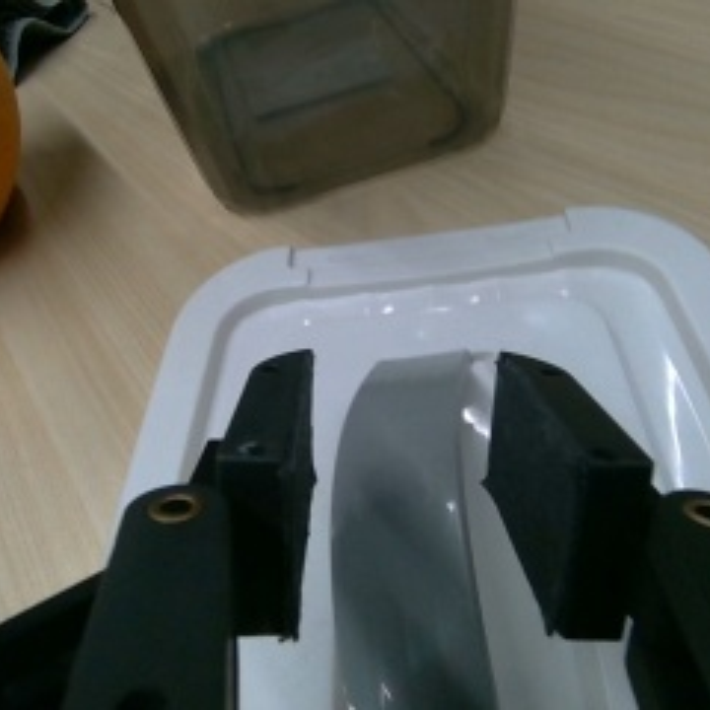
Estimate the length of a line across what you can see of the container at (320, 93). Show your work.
Physical size ≈ 12.7 cm
Edges: (170, 105), (501, 105)
Size in pixels = 501 − 170 = 331 px
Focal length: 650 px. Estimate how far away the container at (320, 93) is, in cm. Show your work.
Depth = focal length × physical size ÷ size in pixels = 650 × 12.7 ÷ 331 = 24.9 cm
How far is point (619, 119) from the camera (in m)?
0.258
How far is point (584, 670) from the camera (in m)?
0.113
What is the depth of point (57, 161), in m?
0.323
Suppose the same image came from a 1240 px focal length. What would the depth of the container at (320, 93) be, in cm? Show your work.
Depth = focal length × physical size ÷ size in pixels = 1240 × 12.7 ÷ 331 = 47.6 cm
